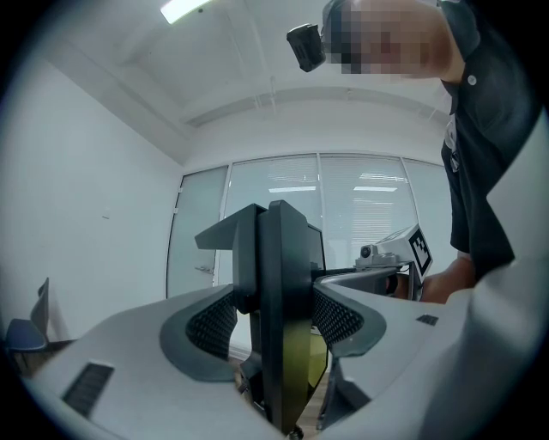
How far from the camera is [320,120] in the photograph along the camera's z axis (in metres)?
1.541

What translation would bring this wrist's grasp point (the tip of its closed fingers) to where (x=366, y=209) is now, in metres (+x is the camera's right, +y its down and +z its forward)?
(0.923, -0.162, 1.036)

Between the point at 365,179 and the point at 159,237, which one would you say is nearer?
the point at 365,179

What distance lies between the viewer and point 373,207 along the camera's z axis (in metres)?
1.131

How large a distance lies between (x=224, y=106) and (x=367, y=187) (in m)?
2.616

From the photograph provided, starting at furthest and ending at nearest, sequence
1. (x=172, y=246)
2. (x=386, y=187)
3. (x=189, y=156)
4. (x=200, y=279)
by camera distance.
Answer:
(x=189, y=156), (x=172, y=246), (x=200, y=279), (x=386, y=187)

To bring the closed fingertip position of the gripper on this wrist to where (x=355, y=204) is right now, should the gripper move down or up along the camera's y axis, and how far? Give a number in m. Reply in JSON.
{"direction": "up", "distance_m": 0.215}

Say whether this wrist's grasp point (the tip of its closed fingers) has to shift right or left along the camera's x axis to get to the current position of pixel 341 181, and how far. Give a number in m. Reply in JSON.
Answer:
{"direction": "right", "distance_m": 0.718}

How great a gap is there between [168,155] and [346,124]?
9.050ft

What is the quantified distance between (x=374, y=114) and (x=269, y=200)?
2.166m

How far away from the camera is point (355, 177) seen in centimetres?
125.0

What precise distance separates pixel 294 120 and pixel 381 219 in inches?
68.48

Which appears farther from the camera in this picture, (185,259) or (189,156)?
(189,156)

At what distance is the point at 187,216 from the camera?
1645 millimetres

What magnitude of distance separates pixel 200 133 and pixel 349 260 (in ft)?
10.476

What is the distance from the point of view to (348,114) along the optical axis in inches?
58.17

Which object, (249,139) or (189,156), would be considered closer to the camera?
(249,139)

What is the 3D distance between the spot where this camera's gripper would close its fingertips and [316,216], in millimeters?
1220

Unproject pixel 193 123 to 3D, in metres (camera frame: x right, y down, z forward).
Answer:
(-1.664, -1.994, 2.050)

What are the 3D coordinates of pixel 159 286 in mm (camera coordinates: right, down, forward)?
(-1639, 956, 1381)

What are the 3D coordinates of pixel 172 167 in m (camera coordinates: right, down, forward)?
(-1.641, -0.857, 1.703)

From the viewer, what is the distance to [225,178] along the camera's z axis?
1619 millimetres

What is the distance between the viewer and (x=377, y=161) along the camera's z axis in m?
1.233

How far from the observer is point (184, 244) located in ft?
5.059

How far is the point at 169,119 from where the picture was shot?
1.554 meters

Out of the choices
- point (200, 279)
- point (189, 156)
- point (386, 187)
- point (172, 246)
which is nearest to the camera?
point (386, 187)

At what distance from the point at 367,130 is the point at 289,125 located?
43.74 inches
